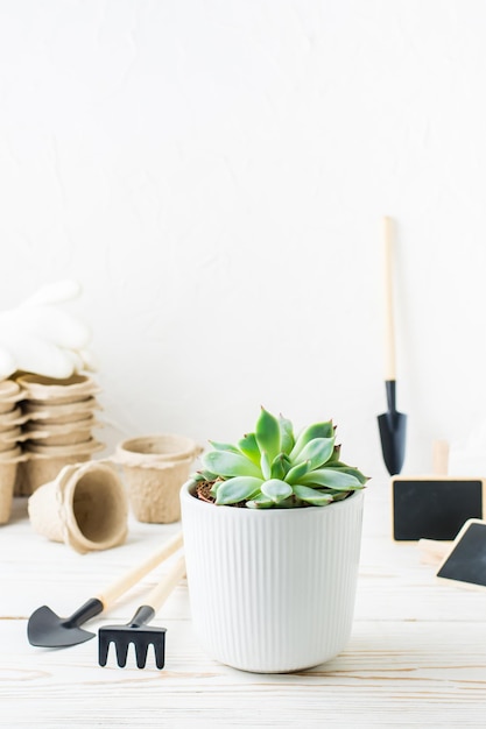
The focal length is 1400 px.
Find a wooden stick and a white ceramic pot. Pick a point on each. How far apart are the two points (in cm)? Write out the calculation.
Wooden stick: pixel (388, 303), depth ≈ 125.9 cm
White ceramic pot: pixel (272, 581), depth ≈ 86.0 cm
Difference across the image ≈ 22.0 cm
Depth difference = 125.9 - 86.0 = 39.9 cm
Straight-line distance = √(difference across the image² + depth difference²) = √(22.0² + 39.9²) = 45.6 cm
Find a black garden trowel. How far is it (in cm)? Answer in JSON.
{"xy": [92, 607], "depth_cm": 94.3}
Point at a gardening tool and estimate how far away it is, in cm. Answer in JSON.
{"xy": [392, 416], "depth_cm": 126.7}
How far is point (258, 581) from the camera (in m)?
0.86
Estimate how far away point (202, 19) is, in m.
1.24
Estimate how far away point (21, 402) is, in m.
1.17
